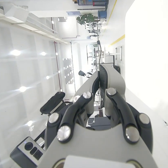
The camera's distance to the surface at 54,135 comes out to 72 mm.
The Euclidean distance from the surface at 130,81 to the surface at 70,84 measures 7717 mm.
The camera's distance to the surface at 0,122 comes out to 4410 mm.
